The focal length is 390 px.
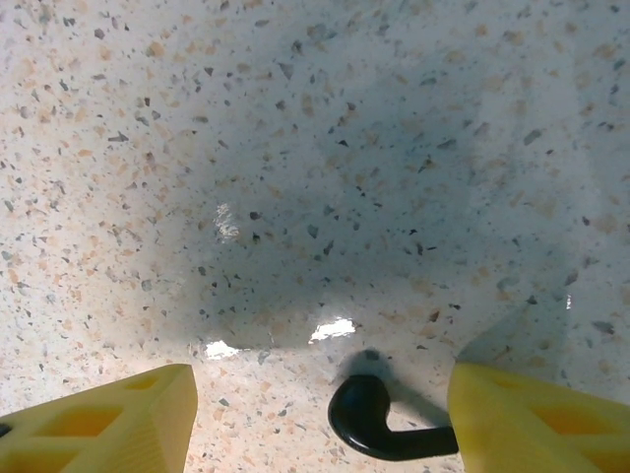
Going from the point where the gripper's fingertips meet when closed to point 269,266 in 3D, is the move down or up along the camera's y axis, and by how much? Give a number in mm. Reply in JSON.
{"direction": "up", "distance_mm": 28}

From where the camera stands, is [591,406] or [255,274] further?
[255,274]

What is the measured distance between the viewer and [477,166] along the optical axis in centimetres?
7.7

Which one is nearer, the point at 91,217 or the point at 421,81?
the point at 421,81

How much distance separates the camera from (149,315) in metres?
0.106

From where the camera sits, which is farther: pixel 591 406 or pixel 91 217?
pixel 91 217

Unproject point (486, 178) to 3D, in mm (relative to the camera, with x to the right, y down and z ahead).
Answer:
(34, -12, 77)

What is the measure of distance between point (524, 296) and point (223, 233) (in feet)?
0.227

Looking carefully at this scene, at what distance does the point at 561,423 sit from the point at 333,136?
0.071m

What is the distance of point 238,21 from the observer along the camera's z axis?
0.078m

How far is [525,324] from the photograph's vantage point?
0.084m

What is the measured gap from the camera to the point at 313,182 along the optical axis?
85 mm

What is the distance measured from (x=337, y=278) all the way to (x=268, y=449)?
0.193 ft

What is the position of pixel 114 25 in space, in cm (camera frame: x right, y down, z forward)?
(-4.5, -4.8, 8.4)

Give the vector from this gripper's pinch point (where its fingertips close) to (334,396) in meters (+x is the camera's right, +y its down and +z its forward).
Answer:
(0.003, 0.005, 0.004)

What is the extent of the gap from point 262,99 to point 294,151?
13 millimetres

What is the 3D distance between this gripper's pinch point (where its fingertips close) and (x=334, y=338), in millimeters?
11

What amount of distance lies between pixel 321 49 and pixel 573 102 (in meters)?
0.048

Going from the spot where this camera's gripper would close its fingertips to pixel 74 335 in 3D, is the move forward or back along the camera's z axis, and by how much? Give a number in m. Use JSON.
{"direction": "forward", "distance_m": 0.021}

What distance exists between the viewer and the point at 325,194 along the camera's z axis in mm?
85

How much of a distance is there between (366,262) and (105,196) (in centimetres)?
6.8

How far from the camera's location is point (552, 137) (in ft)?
0.237

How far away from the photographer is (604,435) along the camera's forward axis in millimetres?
61

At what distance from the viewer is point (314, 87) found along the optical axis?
3.11 inches

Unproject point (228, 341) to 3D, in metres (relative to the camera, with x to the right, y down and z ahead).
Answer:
(-0.023, 0.027, 0.103)
